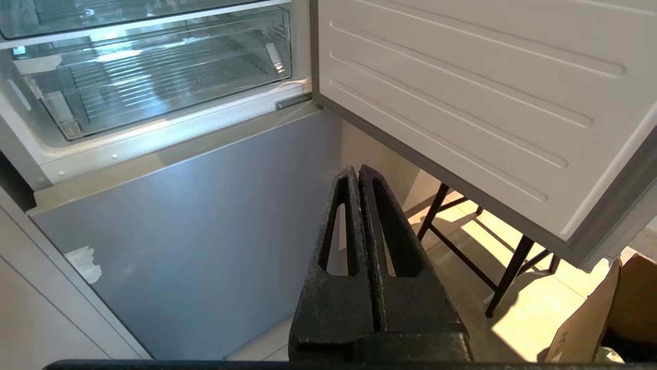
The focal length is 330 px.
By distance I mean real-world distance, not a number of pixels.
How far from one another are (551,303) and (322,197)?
1.032 m

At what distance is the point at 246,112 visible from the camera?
27.91 inches

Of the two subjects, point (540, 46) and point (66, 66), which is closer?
point (540, 46)

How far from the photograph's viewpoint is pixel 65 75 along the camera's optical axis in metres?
0.507

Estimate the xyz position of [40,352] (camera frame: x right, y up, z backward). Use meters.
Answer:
(-0.663, -0.379, -0.749)

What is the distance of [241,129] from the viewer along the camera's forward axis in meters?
0.688

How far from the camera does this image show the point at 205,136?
0.667 m

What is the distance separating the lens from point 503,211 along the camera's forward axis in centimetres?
46.3

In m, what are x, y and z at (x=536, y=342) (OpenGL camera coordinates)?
(0.725, -0.549, -1.153)

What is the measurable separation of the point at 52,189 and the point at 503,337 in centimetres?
134.9

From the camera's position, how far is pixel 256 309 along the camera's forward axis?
1.026 m

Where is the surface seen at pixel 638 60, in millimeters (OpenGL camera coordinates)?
(276, 112, -294)

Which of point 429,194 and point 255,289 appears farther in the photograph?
point 429,194

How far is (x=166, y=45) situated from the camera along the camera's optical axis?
56.9 cm

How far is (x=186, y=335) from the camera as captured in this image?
883 mm

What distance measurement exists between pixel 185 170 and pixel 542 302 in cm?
135.1

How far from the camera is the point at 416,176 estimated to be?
4.381 feet

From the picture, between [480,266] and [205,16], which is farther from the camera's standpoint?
[480,266]

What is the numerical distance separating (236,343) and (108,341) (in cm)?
36.1

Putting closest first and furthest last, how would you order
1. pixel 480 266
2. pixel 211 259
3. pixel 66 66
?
1. pixel 66 66
2. pixel 211 259
3. pixel 480 266

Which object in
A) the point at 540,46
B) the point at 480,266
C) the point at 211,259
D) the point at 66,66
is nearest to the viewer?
the point at 540,46

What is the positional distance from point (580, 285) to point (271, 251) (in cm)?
126.2

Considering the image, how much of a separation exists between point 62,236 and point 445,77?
2.163 feet
